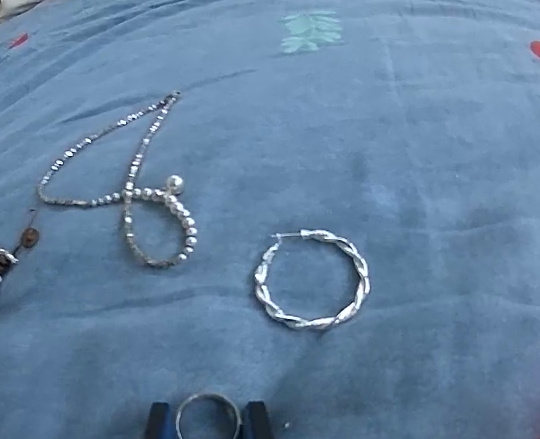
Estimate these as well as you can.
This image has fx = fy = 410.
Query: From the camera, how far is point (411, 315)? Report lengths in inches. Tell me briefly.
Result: It's 5.0 inches away.
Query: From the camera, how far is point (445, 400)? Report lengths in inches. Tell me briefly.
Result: It's 4.1 inches away.
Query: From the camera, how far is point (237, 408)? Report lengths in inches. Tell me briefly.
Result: It's 4.4 inches away.
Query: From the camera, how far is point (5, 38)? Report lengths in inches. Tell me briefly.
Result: It's 26.8 inches away.
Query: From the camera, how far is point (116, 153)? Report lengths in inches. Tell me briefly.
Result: It's 8.7 inches away.
